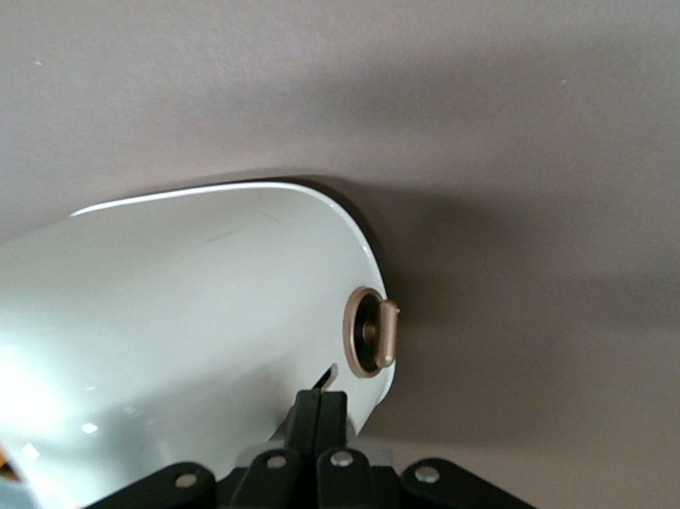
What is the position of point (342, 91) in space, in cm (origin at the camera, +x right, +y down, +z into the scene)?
(0.1, -7.6, 23.6)

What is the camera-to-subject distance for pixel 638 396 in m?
0.229

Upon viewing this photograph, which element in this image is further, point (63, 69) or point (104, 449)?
point (63, 69)

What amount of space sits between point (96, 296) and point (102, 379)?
0.030m

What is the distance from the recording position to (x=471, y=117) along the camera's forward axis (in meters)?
0.215

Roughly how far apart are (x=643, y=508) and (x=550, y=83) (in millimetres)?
210

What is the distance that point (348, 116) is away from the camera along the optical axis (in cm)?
23.9

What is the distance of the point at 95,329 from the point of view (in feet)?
0.501

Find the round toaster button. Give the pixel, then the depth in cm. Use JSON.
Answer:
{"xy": [370, 331], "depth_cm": 22.6}

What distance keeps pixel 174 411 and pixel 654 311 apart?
19.2 cm

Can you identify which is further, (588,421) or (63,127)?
(63,127)

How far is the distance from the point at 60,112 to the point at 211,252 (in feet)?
0.663

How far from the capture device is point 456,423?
0.279m

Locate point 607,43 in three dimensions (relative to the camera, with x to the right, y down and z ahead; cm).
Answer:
(10.0, -7.9, 18.3)

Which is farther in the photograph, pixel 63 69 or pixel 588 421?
pixel 63 69

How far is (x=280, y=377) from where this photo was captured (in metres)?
0.179

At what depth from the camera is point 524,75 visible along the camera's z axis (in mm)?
200

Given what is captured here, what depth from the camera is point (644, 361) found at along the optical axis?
8.76 inches
